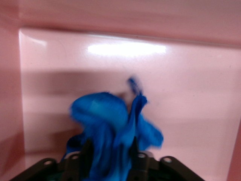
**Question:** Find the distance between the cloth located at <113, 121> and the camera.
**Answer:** Around 13.7 cm.

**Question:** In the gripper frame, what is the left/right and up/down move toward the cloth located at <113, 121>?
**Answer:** Right by 0.3 cm; up by 3.4 cm.

